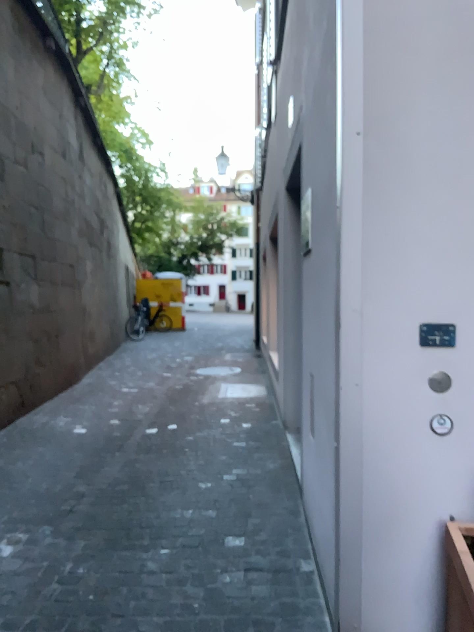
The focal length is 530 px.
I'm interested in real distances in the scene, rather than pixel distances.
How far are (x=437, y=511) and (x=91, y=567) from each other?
1.59 meters

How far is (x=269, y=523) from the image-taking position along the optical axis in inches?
110

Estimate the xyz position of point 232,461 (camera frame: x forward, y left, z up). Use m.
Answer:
(3.75, 0.03, -1.08)

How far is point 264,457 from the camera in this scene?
384cm

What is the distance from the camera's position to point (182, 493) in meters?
3.24

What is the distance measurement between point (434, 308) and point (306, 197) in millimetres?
924

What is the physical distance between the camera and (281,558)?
96.6 inches

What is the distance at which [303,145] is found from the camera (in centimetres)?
238

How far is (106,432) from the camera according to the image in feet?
14.8

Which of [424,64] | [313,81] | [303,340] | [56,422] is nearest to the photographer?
[424,64]

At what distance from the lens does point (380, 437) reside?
1.77m

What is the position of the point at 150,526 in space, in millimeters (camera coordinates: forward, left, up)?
(2844, 457, -1159)

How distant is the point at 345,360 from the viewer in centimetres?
177

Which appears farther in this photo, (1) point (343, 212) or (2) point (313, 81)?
(2) point (313, 81)

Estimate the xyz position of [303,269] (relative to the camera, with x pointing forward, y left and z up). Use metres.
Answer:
(2.59, -0.33, 0.19)

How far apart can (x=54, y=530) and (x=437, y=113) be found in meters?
2.68

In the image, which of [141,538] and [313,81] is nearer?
[313,81]

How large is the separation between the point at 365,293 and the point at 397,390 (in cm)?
34

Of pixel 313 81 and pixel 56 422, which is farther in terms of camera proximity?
pixel 56 422

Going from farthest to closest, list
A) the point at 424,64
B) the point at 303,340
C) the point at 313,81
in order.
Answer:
the point at 303,340 > the point at 313,81 > the point at 424,64

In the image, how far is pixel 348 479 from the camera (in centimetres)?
179

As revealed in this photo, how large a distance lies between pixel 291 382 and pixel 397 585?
87.6 inches

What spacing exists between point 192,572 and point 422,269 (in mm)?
1644
